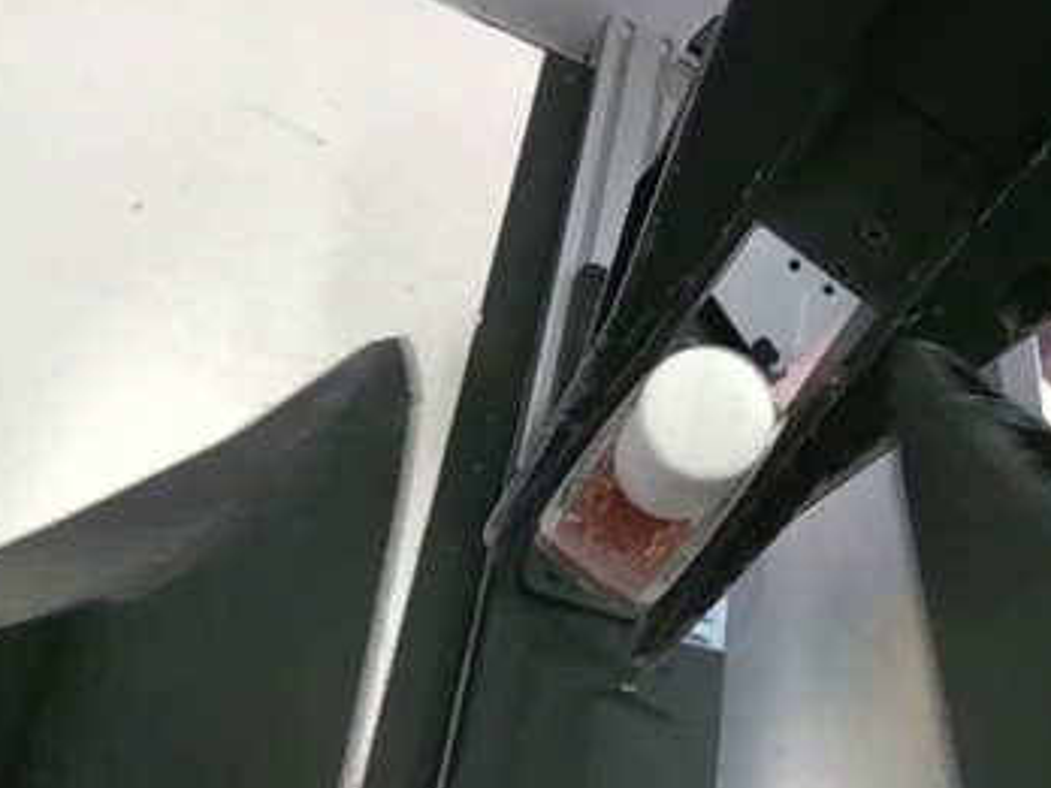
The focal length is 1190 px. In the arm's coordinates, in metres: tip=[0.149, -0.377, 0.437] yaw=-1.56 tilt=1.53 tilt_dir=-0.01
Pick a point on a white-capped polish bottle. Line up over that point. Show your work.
White-capped polish bottle: pixel (690, 430)
Where the gripper would land: (649, 362)
Error right in the image ≈ 0.002 m
Error up in the image ≈ -0.012 m
Image right, in the arm's axes = (cos(yaw), sin(yaw)) = (cos(-1.56), sin(-1.56)) = (0.011, -1.000)
Image up, in the arm's axes = (-sin(yaw), cos(yaw)) = (1.000, 0.011)
Move = error right · image right + error up · image up = 0.002 · (0.011, -1.000) + (-0.012) · (1.000, 0.011) = (-0.012, -0.002) m
Target = tip + move = (0.149, -0.377) + (-0.012, -0.002) = (0.137, -0.379) m
Distance to move = √((-0.012)² + (-0.002)²) = 0.012 m
Lined up before the move (within 0.02 m)? 0.012 < 0.02, so yes
